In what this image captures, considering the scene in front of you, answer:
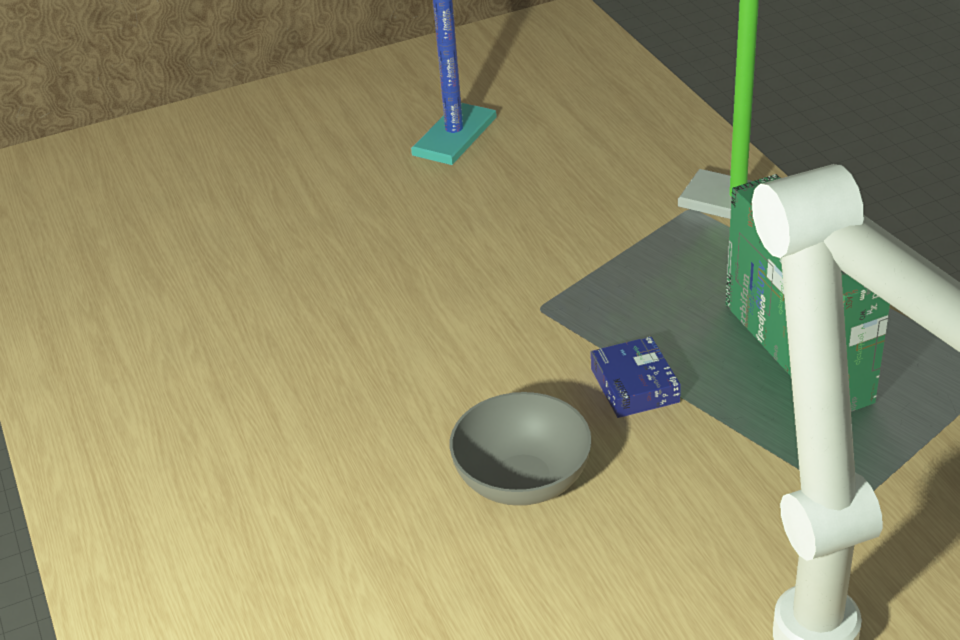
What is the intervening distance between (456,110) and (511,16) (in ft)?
1.154

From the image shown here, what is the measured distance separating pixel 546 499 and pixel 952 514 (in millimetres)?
386

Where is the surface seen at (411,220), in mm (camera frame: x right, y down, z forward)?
(-85, -124, 1809)

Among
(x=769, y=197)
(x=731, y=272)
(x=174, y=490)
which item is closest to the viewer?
(x=769, y=197)

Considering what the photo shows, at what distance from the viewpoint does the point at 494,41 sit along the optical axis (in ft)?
7.035

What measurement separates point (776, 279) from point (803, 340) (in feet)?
1.361

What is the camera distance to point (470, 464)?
1.453m

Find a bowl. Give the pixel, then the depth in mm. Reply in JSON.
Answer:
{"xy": [520, 447], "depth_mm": 1482}

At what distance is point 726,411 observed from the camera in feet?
4.954

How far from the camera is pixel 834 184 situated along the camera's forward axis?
1.057 metres

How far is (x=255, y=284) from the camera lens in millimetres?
1729

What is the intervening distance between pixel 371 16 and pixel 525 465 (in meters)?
0.903

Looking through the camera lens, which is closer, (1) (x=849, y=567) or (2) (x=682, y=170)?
(1) (x=849, y=567)

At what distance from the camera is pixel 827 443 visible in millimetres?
1132

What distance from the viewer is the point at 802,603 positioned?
4.048ft

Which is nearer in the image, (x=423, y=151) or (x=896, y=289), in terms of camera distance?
(x=896, y=289)

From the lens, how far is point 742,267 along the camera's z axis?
1573 mm

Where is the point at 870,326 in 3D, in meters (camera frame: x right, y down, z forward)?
(0.384, 0.006, 1.428)
